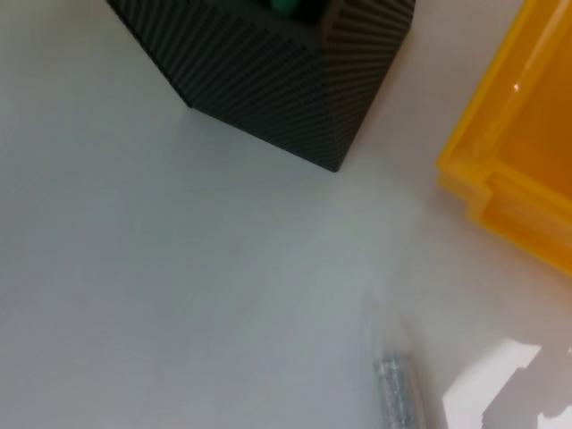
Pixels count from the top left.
Query: distance camera the point at <221, 209>
Give it in millimeters. Tell me briefly.
Result: Depth: 218 mm.
Query: Where along the depth axis is the point at <65, 269>, counting from the camera? Give it in millimeters. Tell me briefly.
Result: Roughly 220 mm from the viewpoint.
Query: Checking: how far is the point at <409, 391> from my camera right now? Give it in millimeters. Tell me briefly.
Result: It's about 196 mm away.
Query: distance from camera to the point at <529, 338>? Give it in millimeters. Tell me briefly.
Result: Its depth is about 195 mm.
Query: Say the depth of the point at <177, 252>. Give it in millimeters. Tell me briefly.
Result: It's roughly 216 mm from the lens.
